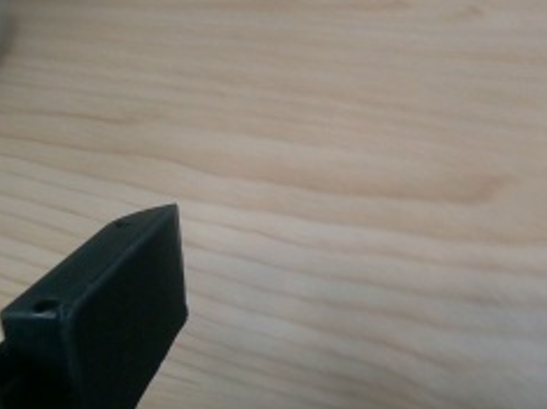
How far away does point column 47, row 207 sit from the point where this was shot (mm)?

about 179mm

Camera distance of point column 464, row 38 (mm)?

about 206mm

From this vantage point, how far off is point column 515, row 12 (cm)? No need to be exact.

about 21cm

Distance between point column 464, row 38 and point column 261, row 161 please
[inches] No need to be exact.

about 4in

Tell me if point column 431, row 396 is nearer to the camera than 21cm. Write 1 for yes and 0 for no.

1

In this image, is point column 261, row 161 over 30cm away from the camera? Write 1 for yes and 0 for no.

0

